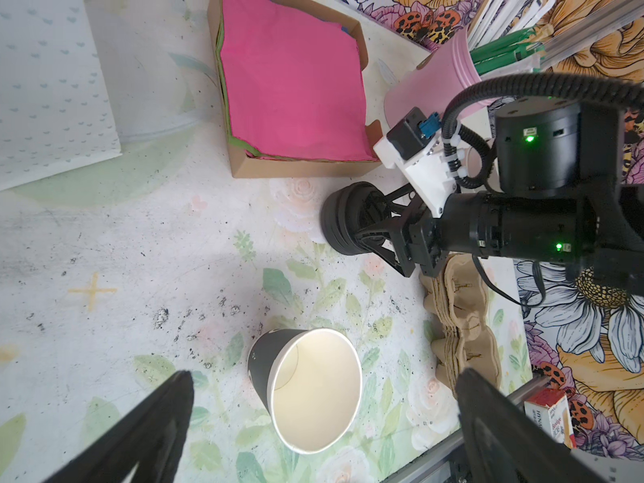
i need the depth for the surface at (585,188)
about 179 millimetres
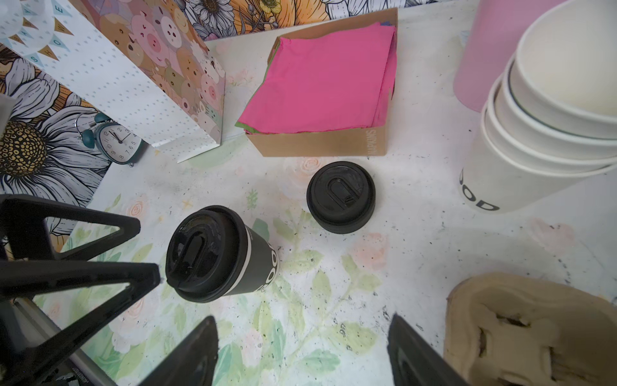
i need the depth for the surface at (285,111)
about 344 millimetres
